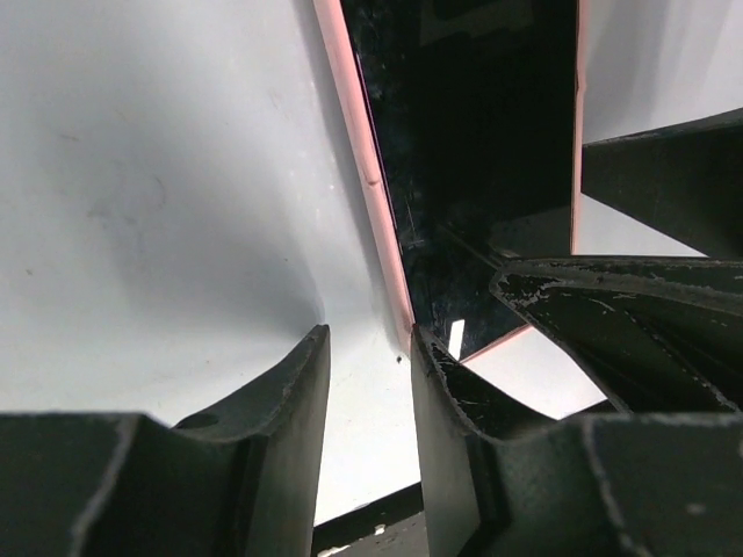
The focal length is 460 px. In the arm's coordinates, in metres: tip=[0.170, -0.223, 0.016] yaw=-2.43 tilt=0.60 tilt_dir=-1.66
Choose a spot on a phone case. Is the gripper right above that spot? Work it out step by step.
Phone case: at (372, 175)
Where the gripper would land: (357, 321)
Error right in the image ~ 0.003 m
Error up in the image ~ 0.053 m
Image right, in the arm's axes = (cos(yaw), sin(yaw)) = (cos(-2.43), sin(-2.43)) = (-0.757, -0.653)
Image up, in the arm's axes = (-sin(yaw), cos(yaw)) = (0.653, -0.757)
Move = error right * image right + error up * image up = 0.003 * (-0.757, -0.653) + 0.053 * (0.653, -0.757) = (0.032, -0.042) m
New position = tip + move = (0.170, -0.223) + (0.032, -0.042) = (0.202, -0.265) m
Distance to move = sqrt(0.032**2 + (-0.042)**2) = 0.053 m
Lined up (within 0.02 m)? 0.053 >= 0.02, so no
